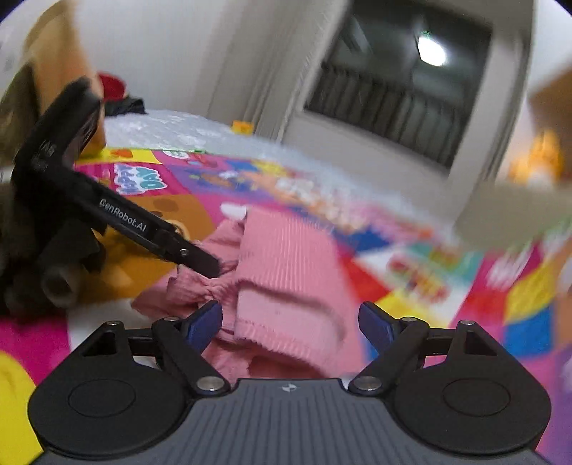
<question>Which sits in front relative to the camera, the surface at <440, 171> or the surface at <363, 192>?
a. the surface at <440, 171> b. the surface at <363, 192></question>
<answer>b. the surface at <363, 192></answer>
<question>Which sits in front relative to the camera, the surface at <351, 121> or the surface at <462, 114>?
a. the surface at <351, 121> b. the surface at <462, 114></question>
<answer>b. the surface at <462, 114></answer>
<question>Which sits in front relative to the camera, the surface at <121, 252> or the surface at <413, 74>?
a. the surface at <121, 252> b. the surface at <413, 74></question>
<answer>a. the surface at <121, 252></answer>
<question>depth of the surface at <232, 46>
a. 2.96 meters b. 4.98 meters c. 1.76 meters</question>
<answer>c. 1.76 meters</answer>
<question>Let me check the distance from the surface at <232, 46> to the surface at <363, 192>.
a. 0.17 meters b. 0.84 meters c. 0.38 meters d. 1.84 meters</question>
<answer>d. 1.84 meters</answer>
